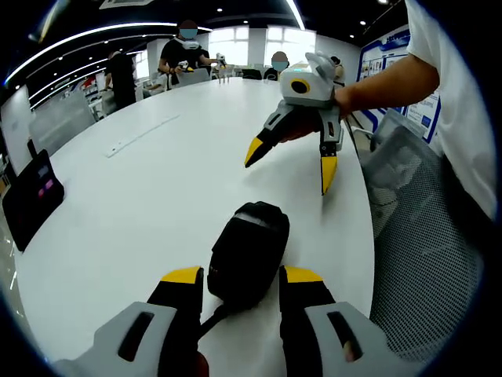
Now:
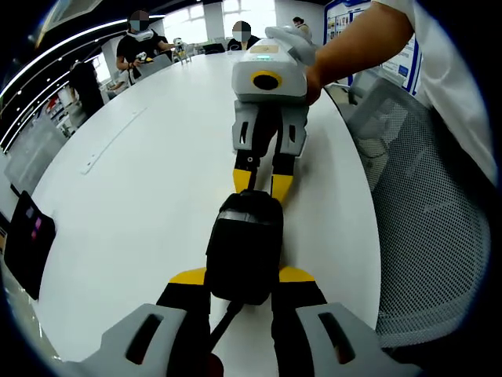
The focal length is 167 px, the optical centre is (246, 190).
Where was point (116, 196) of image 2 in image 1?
[134, 185]
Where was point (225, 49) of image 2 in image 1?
[262, 77]
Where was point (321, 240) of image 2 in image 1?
[319, 267]
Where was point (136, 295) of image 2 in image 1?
[127, 277]
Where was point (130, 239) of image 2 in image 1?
[138, 225]
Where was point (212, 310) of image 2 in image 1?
[203, 309]
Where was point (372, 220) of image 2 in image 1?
[371, 258]
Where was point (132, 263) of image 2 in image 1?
[133, 247]
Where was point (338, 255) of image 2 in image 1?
[332, 284]
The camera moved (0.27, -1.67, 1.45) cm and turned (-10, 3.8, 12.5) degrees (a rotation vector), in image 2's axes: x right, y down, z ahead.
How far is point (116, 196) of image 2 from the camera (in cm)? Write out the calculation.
Match in image 1: (134, 185)
Lens distortion: too large to triangulate
Estimated depth: about 22.2 cm
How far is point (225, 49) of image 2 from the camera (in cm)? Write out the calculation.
Match in image 1: (262, 77)
Lens distortion: too large to triangulate
Estimated depth: about 134.6 cm
